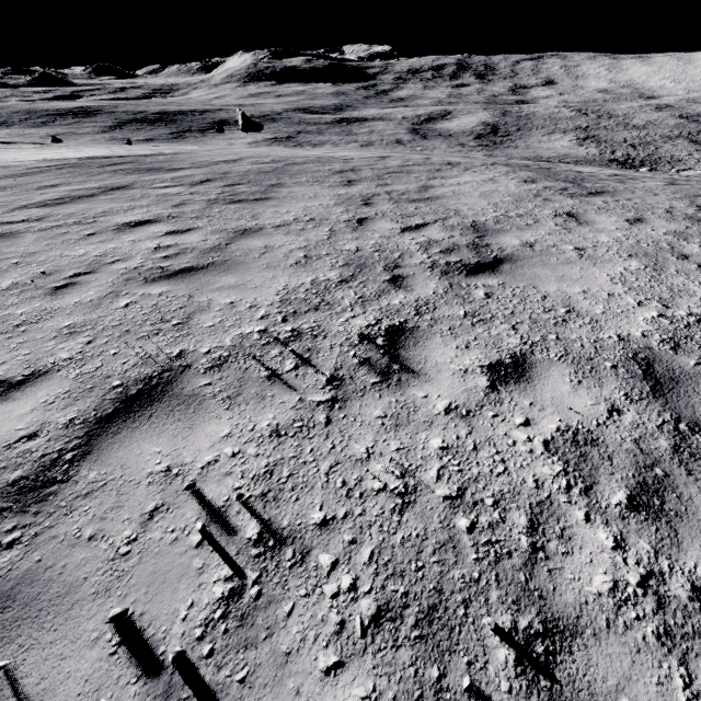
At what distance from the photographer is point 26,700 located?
133cm

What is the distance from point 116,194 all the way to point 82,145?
2668 cm

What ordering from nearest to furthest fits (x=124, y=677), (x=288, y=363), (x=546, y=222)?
1. (x=124, y=677)
2. (x=288, y=363)
3. (x=546, y=222)

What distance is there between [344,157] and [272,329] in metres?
14.4

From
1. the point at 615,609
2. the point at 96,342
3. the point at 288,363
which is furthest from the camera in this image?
the point at 96,342

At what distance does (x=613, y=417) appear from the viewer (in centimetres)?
249

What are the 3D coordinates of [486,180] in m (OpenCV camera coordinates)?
(4.00, -4.99, 10.27)

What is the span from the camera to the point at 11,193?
909 cm

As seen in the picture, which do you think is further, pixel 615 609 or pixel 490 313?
pixel 490 313

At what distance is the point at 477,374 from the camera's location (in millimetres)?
2914

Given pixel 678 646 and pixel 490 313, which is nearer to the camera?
pixel 678 646

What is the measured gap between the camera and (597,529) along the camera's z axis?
184cm

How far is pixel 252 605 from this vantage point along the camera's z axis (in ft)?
5.17

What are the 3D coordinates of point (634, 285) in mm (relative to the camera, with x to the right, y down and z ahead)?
(3443, -790, 4246)

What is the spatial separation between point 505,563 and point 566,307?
3082 mm

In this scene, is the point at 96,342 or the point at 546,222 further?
the point at 546,222

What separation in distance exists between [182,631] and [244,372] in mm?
1781

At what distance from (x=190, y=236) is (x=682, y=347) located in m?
6.66

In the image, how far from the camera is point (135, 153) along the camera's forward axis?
17453 millimetres

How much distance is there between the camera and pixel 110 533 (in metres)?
1.85

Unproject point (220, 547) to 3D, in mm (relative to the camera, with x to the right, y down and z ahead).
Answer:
(-662, 1002, 1787)

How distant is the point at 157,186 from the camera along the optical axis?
937 centimetres

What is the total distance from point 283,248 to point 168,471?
4.05 meters
